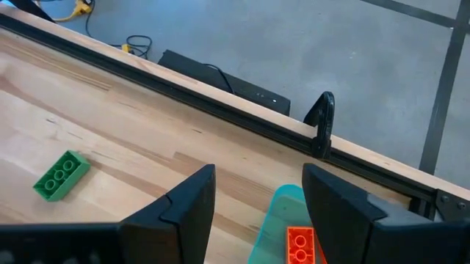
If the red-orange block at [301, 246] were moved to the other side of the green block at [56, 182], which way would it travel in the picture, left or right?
left
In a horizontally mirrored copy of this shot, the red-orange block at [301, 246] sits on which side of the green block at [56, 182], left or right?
left
